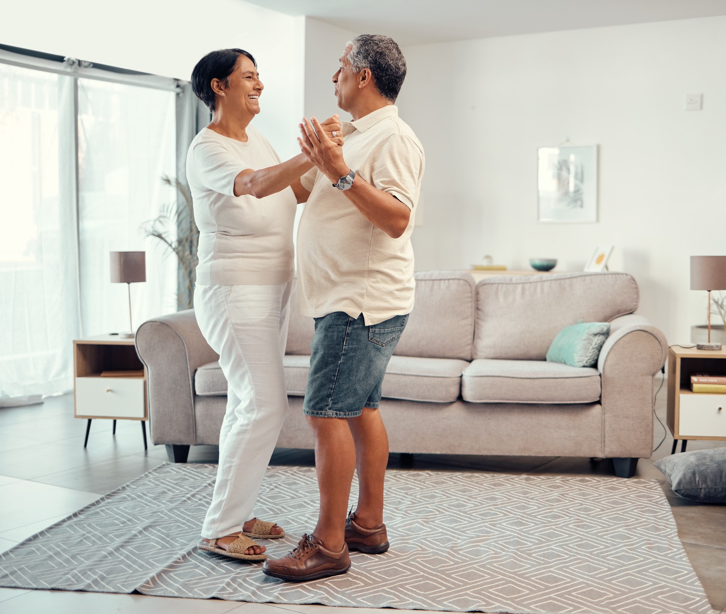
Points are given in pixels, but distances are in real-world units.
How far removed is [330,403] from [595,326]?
1669 millimetres

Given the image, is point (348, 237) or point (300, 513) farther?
point (300, 513)

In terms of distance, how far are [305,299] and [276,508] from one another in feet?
3.29

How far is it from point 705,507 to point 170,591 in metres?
1.98

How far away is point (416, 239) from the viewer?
6.69 m

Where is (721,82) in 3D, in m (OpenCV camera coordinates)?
(2.79, -1.75, 5.67)

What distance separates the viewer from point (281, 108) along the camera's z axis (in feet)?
19.2

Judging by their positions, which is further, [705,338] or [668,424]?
[705,338]

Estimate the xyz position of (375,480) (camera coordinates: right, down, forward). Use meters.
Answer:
(0.04, 0.54, 2.24)

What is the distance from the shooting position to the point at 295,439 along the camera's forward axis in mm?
3223

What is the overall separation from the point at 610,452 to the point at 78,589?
211 cm

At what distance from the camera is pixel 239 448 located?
2.16m

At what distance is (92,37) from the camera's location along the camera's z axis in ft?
17.2

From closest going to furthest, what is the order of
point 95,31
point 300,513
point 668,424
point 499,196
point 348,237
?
point 348,237 → point 300,513 → point 668,424 → point 95,31 → point 499,196

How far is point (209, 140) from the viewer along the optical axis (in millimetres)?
2092

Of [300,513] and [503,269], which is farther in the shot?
[503,269]

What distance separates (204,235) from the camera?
2.20m

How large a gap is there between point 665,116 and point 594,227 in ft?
3.34

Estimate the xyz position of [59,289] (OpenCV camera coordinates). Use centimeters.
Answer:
(-210, -12, 504)

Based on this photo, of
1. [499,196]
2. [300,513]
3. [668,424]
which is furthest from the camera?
[499,196]

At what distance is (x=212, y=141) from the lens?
6.86ft

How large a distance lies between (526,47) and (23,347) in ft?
15.2

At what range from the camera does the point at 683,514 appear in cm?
268
